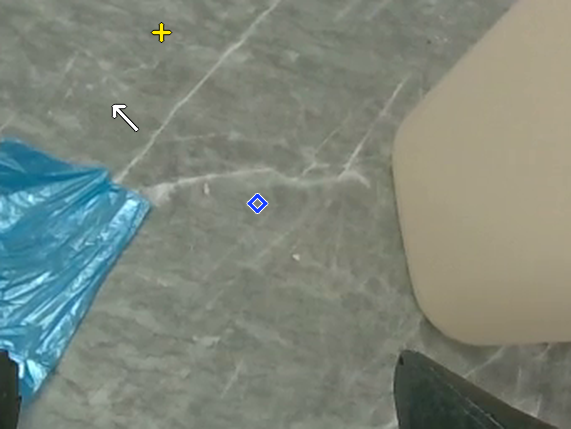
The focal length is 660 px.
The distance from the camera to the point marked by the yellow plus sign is 47 cm.
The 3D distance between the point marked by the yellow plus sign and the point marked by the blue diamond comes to 14 cm.
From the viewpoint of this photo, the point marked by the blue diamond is 46 cm away.
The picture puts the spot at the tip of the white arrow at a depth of 45 cm.
